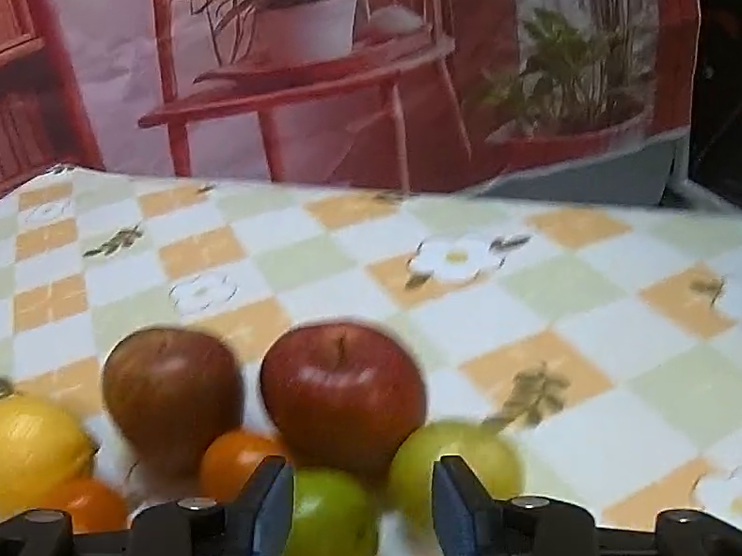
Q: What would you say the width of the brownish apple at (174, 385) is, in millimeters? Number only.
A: 59
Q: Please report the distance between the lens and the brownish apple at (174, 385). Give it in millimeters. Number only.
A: 276
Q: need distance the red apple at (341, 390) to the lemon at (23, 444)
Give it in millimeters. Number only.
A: 136
